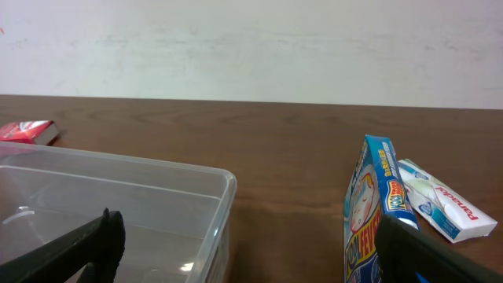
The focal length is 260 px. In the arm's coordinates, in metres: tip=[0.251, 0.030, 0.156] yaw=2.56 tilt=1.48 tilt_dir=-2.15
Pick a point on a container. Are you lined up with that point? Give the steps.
Container: at (171, 197)
Where the gripper would land if lowered vertically: below the image
Offset right in the image ≈ -0.087 m
Offset up in the image ≈ 0.134 m
Image right, in the arm's axes = (cos(yaw), sin(yaw)) = (cos(2.56), sin(2.56)) = (-0.836, 0.549)
Image up, in the arm's axes = (-sin(yaw), cos(yaw)) = (-0.549, -0.836)
Move = offset right × image right + offset up × image up = -0.087 × (-0.836, 0.549) + 0.134 × (-0.549, -0.836) = (-0.001, -0.160) m
New position = tip + move = (0.251, 0.030) + (-0.001, -0.160) = (0.250, -0.130) m
Length of the move = √((-0.001)² + (-0.160)²) = 0.160 m
Lined up (within 0.02 m)? 0.160 ≥ 0.02, so no
